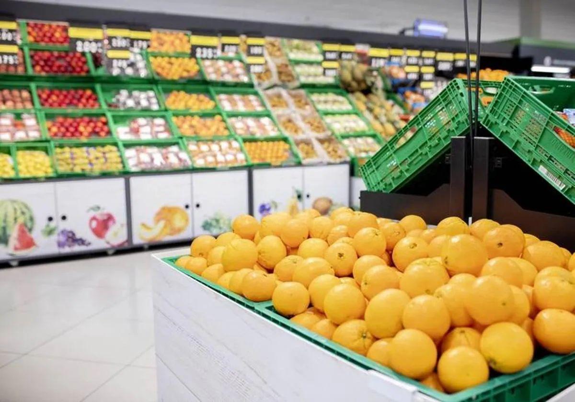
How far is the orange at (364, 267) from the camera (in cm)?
177.7
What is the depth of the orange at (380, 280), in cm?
162.8
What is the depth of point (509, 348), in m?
1.273
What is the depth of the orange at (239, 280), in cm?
191.7
